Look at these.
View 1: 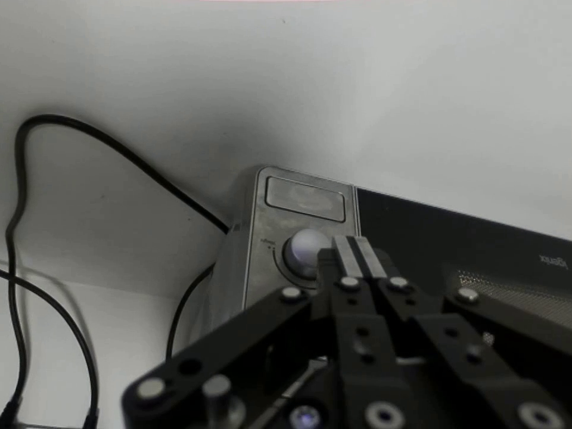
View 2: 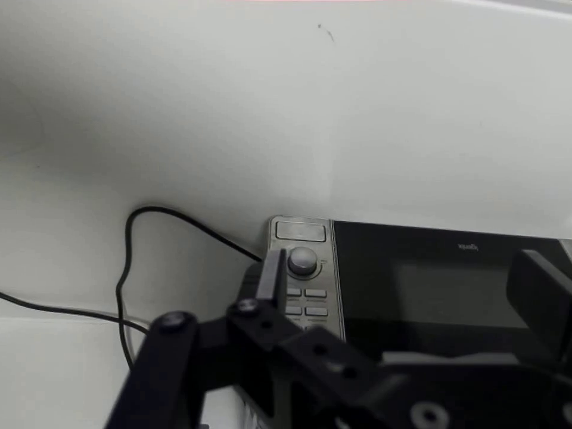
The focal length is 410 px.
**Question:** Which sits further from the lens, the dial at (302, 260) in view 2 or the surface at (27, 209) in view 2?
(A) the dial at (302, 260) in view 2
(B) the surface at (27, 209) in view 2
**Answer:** (B)

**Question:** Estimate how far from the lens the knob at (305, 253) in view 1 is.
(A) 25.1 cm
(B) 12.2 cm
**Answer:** (A)

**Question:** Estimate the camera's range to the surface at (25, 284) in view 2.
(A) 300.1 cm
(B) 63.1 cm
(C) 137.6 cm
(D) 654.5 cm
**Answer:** (B)

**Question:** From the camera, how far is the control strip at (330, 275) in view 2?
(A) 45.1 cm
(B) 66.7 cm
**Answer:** (A)

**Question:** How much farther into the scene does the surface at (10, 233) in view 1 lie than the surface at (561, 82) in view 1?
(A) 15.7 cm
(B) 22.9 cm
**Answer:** (A)

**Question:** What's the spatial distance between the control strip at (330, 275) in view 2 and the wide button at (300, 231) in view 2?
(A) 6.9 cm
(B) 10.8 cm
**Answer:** (A)

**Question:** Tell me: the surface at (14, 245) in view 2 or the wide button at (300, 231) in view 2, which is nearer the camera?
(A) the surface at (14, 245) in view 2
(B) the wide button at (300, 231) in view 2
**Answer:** (B)

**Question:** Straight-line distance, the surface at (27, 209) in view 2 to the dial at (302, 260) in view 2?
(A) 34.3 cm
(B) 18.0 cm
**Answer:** (A)

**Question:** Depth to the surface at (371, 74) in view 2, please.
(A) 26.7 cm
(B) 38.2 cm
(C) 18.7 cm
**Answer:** (B)

